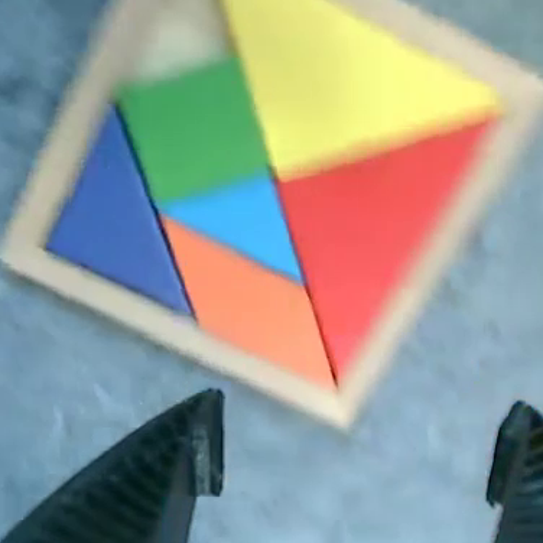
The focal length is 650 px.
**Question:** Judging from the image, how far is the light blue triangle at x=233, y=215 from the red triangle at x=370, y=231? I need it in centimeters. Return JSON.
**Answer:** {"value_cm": 4.0}

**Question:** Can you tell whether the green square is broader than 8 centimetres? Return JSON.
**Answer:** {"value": false}

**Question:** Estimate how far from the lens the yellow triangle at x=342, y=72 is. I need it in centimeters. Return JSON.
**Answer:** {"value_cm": 18.1}

